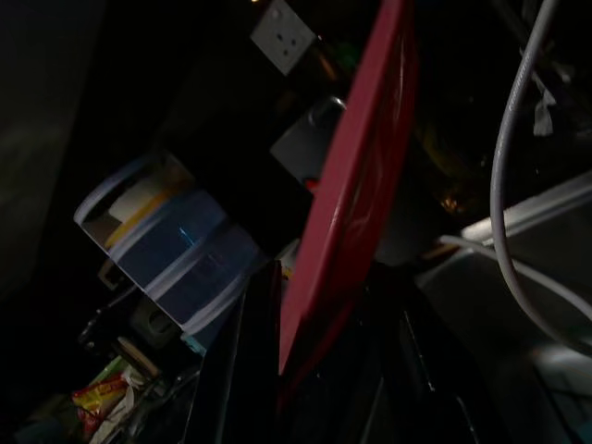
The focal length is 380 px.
Operator: how about the point at column 312, row 37, is it farther than 30 cm from the camera
Robot: Yep.
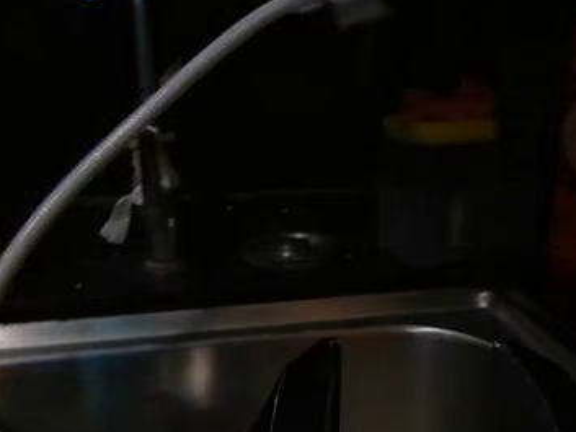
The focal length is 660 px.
Operator: how about the point at column 146, row 2, is it farther than 27 cm from the camera
Robot: Yep.
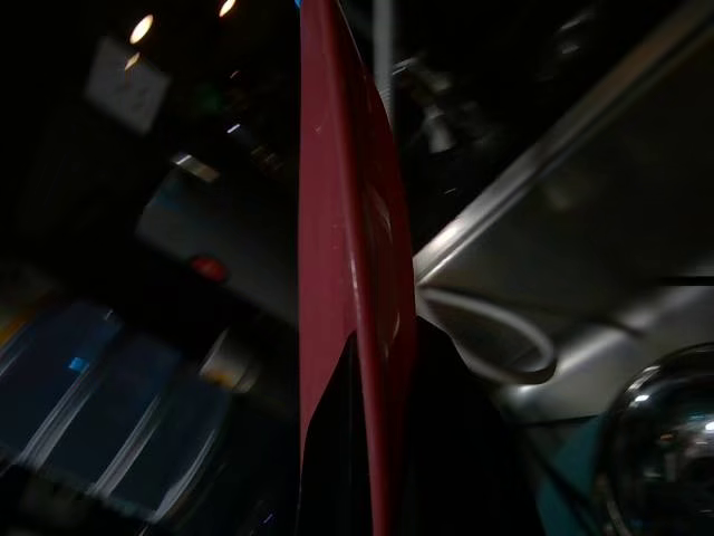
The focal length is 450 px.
Operator: how about the point at column 385, row 395, is it farther than 10 cm from the camera
Robot: Nope.
